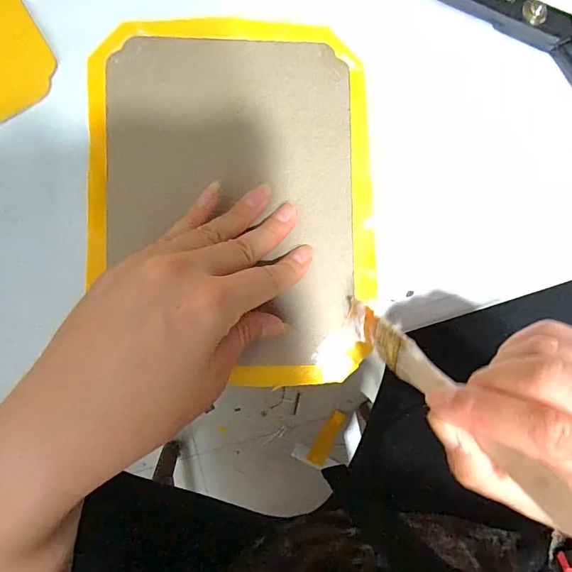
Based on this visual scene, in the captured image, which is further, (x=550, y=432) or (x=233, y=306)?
(x=233, y=306)

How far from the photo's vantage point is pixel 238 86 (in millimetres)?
246

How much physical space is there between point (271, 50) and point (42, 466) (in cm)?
24.6

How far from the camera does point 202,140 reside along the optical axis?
9.61 inches

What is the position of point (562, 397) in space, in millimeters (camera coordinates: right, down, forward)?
(95, 38, 137)

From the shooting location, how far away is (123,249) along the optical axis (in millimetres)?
233

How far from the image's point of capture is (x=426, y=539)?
1.138ft

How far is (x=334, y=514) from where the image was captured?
1.287 feet

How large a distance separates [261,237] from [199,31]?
13.5cm

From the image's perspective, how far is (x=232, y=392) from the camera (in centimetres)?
94.9

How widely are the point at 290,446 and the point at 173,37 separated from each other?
876mm

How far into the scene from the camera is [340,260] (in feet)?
0.793

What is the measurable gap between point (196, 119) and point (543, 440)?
23.6 cm

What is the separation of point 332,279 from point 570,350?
12.3 cm

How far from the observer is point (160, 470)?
0.824 m

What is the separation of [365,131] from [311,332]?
0.419ft

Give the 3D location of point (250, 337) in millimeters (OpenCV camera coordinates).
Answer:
(-19, 28, 215)

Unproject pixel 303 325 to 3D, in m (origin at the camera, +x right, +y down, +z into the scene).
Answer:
(0.010, 0.023, 0.236)

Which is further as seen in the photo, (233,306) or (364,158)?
(364,158)

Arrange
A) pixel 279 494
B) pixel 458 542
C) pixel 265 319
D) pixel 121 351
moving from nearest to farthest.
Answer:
pixel 121 351 → pixel 265 319 → pixel 458 542 → pixel 279 494

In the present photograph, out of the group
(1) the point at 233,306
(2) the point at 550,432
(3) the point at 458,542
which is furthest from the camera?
(3) the point at 458,542

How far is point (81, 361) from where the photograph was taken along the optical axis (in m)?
0.154

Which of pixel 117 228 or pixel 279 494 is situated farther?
pixel 279 494
